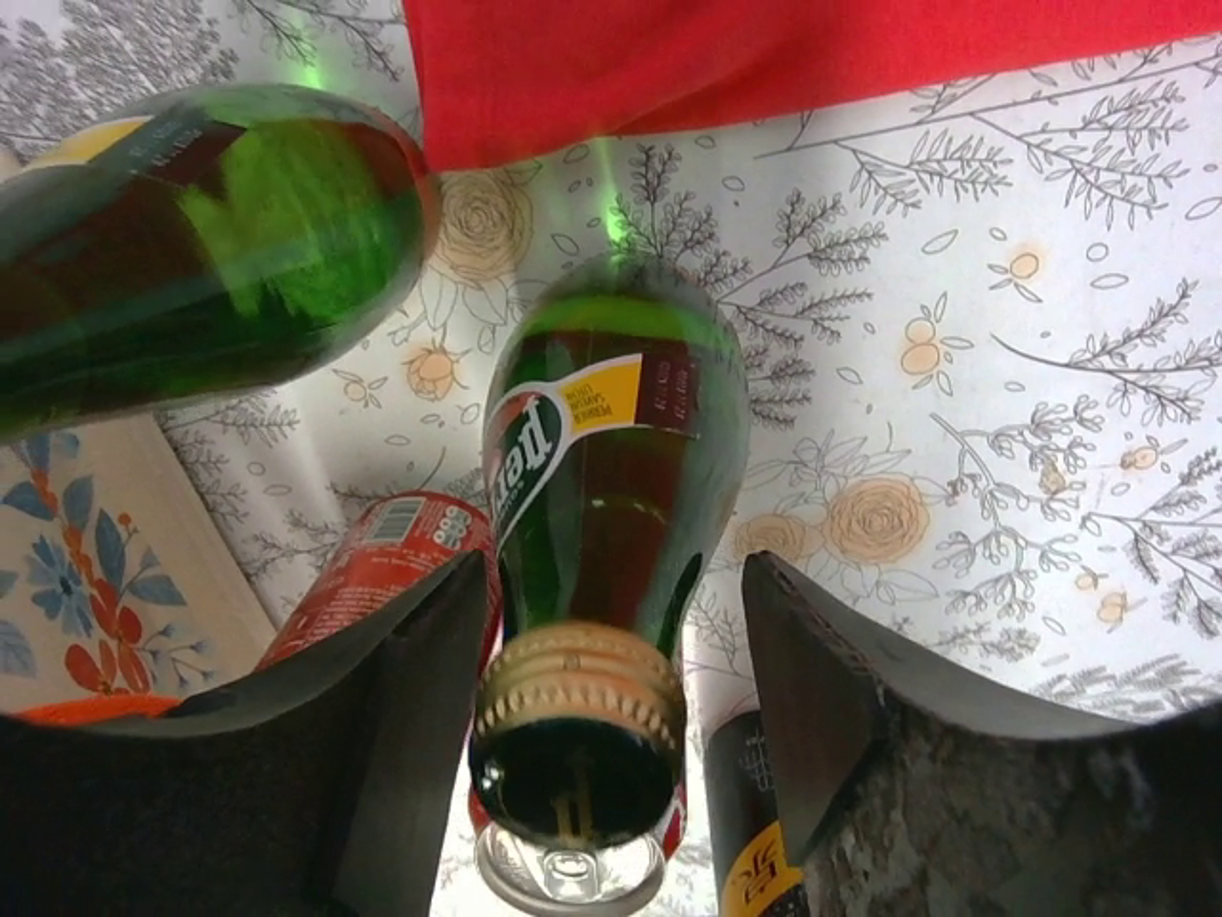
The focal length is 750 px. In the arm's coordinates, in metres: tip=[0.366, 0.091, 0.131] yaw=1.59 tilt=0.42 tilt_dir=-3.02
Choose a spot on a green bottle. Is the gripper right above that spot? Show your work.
Green bottle: pixel (617, 400)
Spot straight below the gripper: (614, 560)
Offset right in the picture: about 0.000 m
Offset up in the picture: about 0.031 m
Picture right, in the arm's axes = (cos(yaw), sin(yaw)) = (cos(1.59), sin(1.59)) = (-0.019, 1.000)
Picture up, in the arm's axes = (-sin(yaw), cos(yaw)) = (-1.000, -0.019)
Move = offset right * picture right + offset up * picture up = 0.000 * (-0.019, 1.000) + 0.031 * (-1.000, -0.019) = (-0.031, -0.001) m
New position = tip + move = (0.366, 0.091) + (-0.031, -0.001) = (0.335, 0.090) m
Length of the move = sqrt((-0.031)^2 + (-0.001)^2) = 0.031 m
Lined up (within 0.02 m)? 0.031 >= 0.02, so no
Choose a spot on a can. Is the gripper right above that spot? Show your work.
Can: pixel (413, 530)
Spot straight below the gripper: (614, 560)
Offset right in the picture: about -0.075 m
Offset up in the picture: about -0.049 m (measured in the arm's xy plane; from this camera angle, the point appears above the landing spot)
Picture right, in the arm's axes = (cos(yaw), sin(yaw)) = (cos(1.59), sin(1.59)) = (-0.019, 1.000)
Picture up, in the arm's axes = (-sin(yaw), cos(yaw)) = (-1.000, -0.019)
Move = offset right * picture right + offset up * picture up = -0.075 * (-0.019, 1.000) + (-0.049) * (-1.000, -0.019) = (0.050, -0.074) m
New position = tip + move = (0.366, 0.091) + (0.050, -0.074) = (0.416, 0.017) m
Length of the move = sqrt(0.050^2 + (-0.074)^2) = 0.089 m
Lined up (within 0.02 m)? 0.089 >= 0.02, so no
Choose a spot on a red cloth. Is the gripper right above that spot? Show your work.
Red cloth: pixel (524, 77)
Spot straight below the gripper: (614, 560)
Offset right in the picture: about -0.031 m
Offset up in the picture: about 0.090 m
Picture right, in the arm's axes = (cos(yaw), sin(yaw)) = (cos(1.59), sin(1.59)) = (-0.019, 1.000)
Picture up, in the arm's axes = (-sin(yaw), cos(yaw)) = (-1.000, -0.019)
Move = offset right * picture right + offset up * picture up = -0.031 * (-0.019, 1.000) + 0.090 * (-1.000, -0.019) = (-0.089, -0.033) m
New position = tip + move = (0.366, 0.091) + (-0.089, -0.033) = (0.277, 0.058) m
Length of the move = sqrt((-0.089)^2 + (-0.033)^2) = 0.095 m
Lined up (within 0.02 m)? 0.095 >= 0.02, so no
